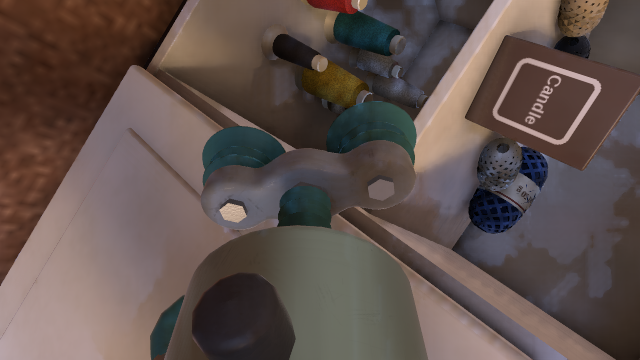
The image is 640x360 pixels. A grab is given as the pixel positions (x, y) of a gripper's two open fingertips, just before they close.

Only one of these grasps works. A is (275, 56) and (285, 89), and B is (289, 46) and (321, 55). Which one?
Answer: B

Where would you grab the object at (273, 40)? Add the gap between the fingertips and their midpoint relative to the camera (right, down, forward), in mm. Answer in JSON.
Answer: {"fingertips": [[295, 83], [312, 25]], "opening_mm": 71, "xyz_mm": [-20, -152, 434]}

